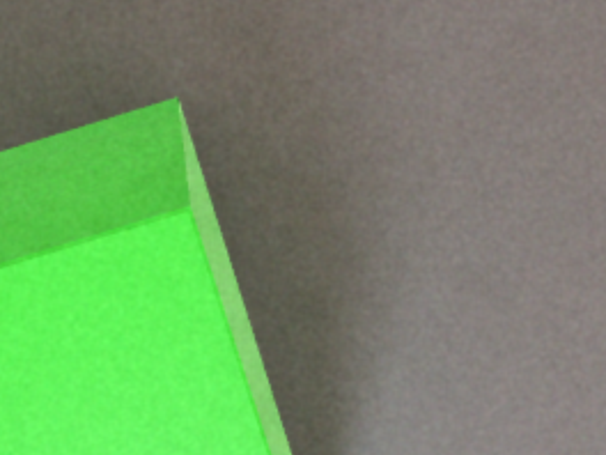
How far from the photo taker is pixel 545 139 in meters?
0.327

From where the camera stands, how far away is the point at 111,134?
0.951ft

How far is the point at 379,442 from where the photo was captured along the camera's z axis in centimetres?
35.6

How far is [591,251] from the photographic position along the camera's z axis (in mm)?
342

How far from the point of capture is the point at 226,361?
0.763 ft

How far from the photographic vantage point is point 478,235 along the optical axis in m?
0.335

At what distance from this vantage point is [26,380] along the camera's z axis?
8.98 inches

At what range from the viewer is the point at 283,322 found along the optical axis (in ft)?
1.105

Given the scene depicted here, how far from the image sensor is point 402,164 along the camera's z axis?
0.324 meters
